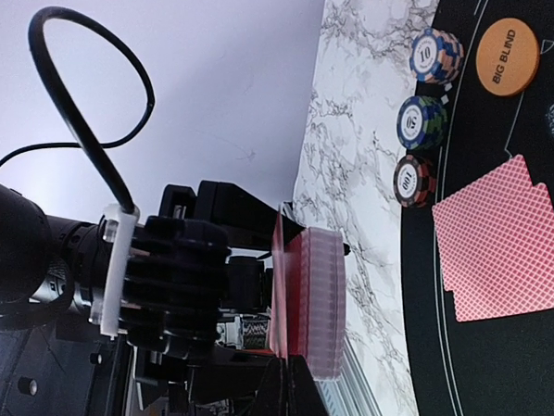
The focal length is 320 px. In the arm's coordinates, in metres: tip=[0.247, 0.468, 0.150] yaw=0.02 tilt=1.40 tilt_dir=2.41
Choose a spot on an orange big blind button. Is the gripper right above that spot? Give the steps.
Orange big blind button: pixel (509, 45)
Spot straight below the gripper: (535, 321)
Error right in the image ≈ 0.031 m, ignoring height (the point only appears left of the landing spot because of the viewpoint)
Error up in the image ≈ 0.149 m
Image right, in the arm's axes = (cos(yaw), sin(yaw)) = (cos(0.02), sin(0.02)) = (1.000, 0.020)
Image up, in the arm's axes = (-sin(yaw), cos(yaw)) = (-0.020, 1.000)
Move = error right × image right + error up × image up = 0.031 × (1.000, 0.020) + 0.149 × (-0.020, 1.000) = (0.028, 0.150) m
Goal = tip + move = (0.247, 0.468) + (0.028, 0.150) = (0.275, 0.618) m
Length of the move = √(0.028² + 0.150²) = 0.153 m
Lined up (within 0.02 m)? 0.153 ≥ 0.02, so no
